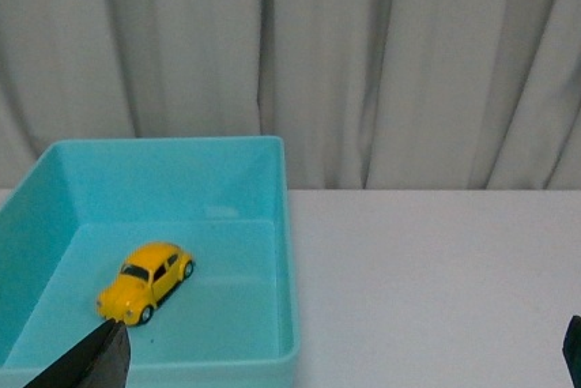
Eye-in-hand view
> If I wanted my jaws lined up with the toy at pixel (155,268), how far would I slide sideways (centimetres)?
left: 12.0
> Forward gap along the gripper's axis between gripper tips and the toy at pixel (155,268) (centimetres)? Just the number.
29.2
